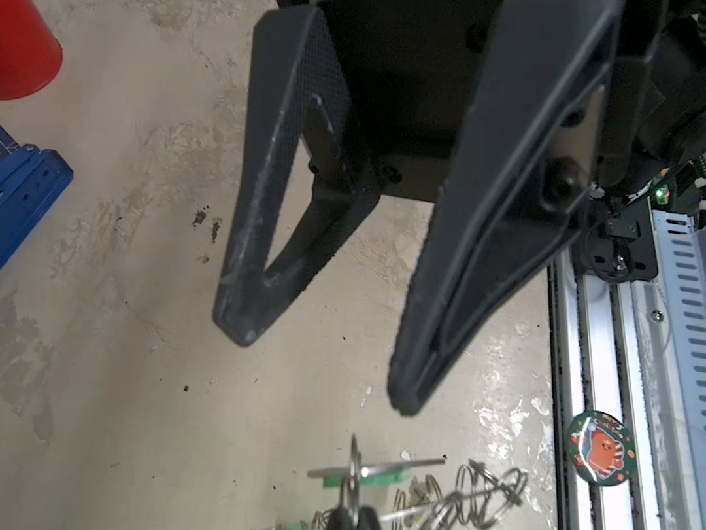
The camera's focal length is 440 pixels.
Grasp planning: width of the green tag @ (599,440)?
50 mm, roughly.

Can you tell how far the green tag @ (599,440) is from the camera?
I'd estimate 329 mm.

